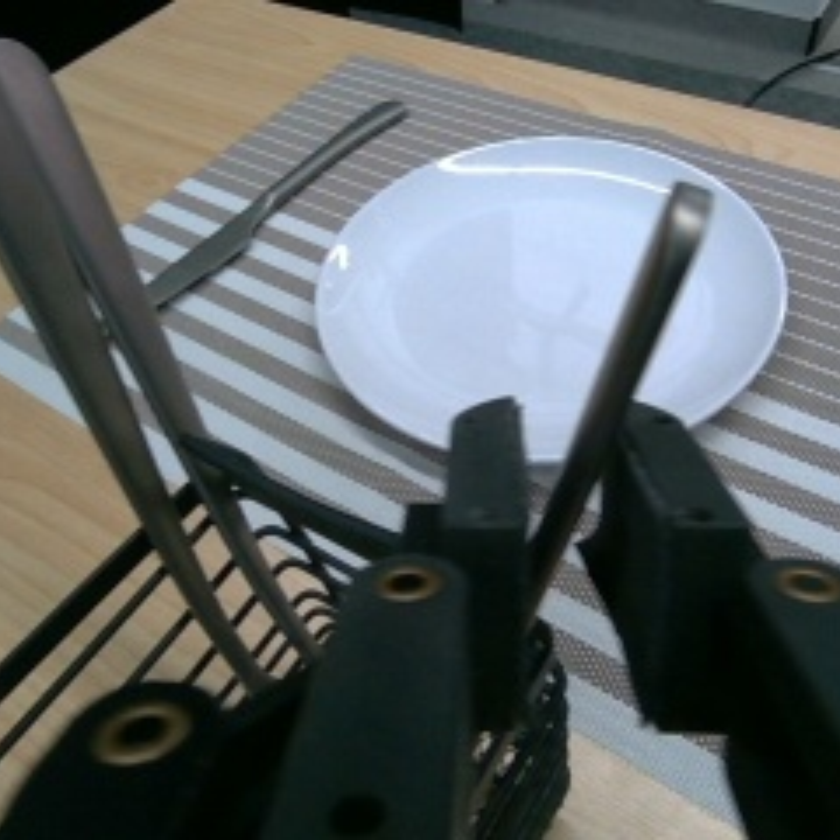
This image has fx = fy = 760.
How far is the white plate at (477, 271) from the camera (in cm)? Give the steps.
Actual size ≈ 19.8 cm
Opposite edges: (328, 356), (767, 235)
Size in the image = √((767 - 328)² + (356 - 235)²) = 455 px
Distance = focal length × actual size / size in the image = 760 × 19.8 / 455 = 33.1 cm
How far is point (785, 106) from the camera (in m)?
1.476
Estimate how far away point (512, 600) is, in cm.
7.5
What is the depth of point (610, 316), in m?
0.331
